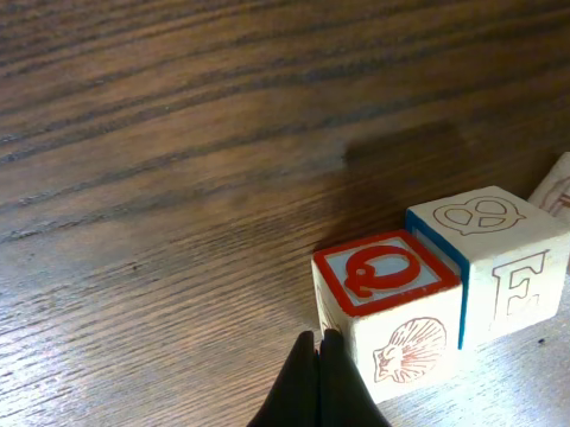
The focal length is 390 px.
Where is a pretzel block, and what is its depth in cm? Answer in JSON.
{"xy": [494, 237], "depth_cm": 9.5}
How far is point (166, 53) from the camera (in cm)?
7.9
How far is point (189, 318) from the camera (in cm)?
10.6
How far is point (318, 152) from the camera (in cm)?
9.8
